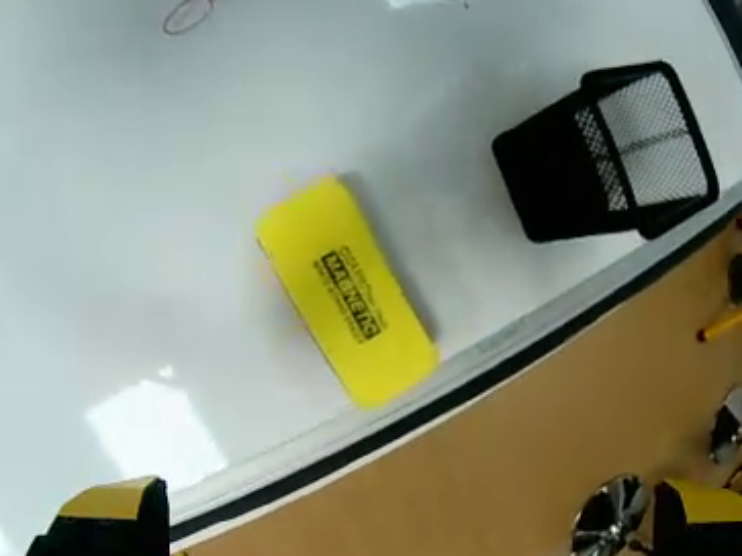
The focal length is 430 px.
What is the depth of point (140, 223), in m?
0.195
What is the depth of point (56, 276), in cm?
18.0
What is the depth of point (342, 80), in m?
0.223
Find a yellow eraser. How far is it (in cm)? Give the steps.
Position in the image: (315, 240)
Edge pixels: (293, 197), (403, 391)
Size in the image = sqrt((403 - 293)^2 + (391 - 197)^2) = 223 px
True size ≈ 10.9 cm
Depth = focal length * true size / size in the image = 430 * 10.9 / 223 = 21.0 cm
